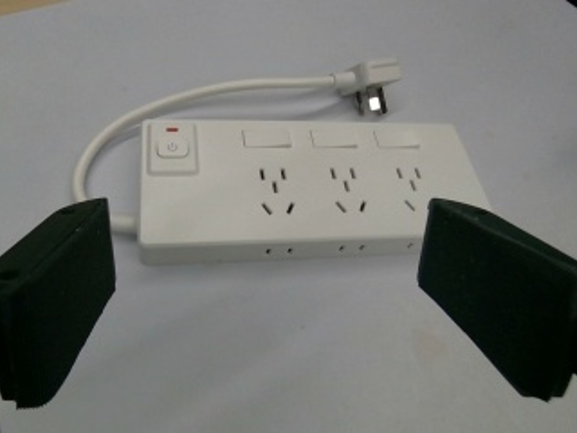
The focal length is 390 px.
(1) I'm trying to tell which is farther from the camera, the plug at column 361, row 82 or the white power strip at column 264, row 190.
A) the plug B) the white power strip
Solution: A
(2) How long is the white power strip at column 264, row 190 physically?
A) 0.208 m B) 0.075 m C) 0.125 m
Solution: A
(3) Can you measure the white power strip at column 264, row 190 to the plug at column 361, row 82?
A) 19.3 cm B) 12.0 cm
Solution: B
